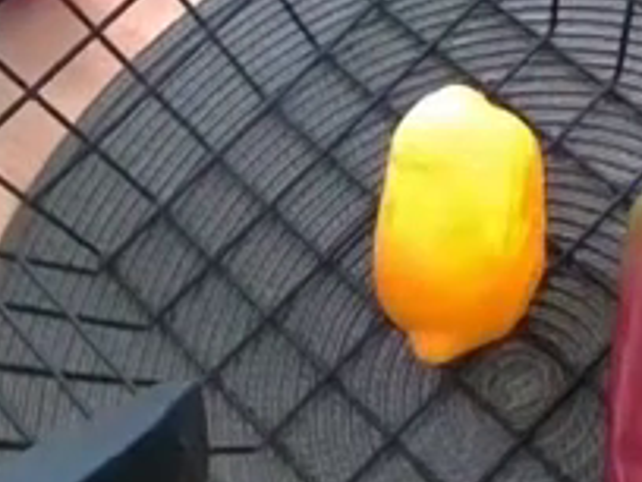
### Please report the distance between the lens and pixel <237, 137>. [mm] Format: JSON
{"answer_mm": 354}

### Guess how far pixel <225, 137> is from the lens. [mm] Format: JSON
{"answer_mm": 357}

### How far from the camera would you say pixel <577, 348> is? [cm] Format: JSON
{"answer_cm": 29.2}

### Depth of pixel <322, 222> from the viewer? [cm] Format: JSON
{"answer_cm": 33.3}

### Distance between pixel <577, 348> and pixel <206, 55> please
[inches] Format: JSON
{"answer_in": 6.6}

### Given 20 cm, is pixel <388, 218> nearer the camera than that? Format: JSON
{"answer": false}

